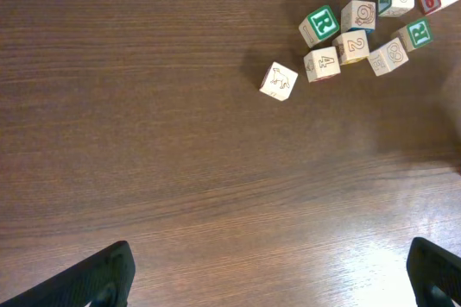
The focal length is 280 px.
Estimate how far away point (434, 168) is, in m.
0.386
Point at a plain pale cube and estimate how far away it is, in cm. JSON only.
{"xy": [353, 21], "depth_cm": 31.6}
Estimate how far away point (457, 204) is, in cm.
39.8
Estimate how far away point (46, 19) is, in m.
0.282
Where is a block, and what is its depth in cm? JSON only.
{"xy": [318, 26], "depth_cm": 30.8}
